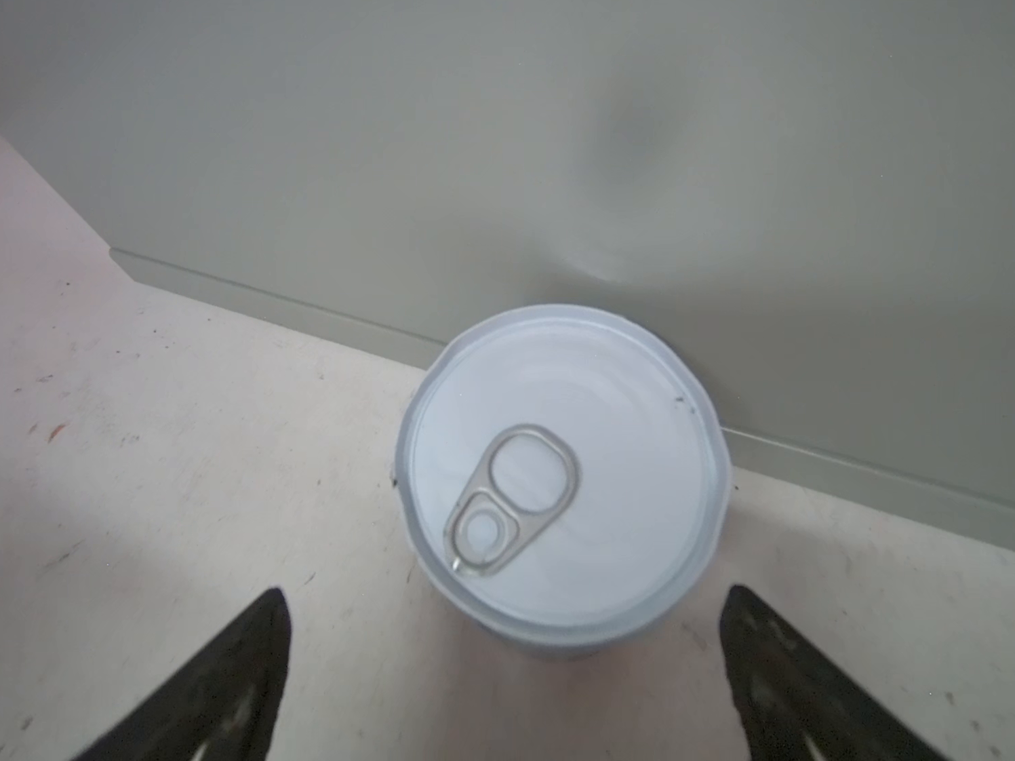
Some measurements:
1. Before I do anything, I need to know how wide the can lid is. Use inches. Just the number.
2.8
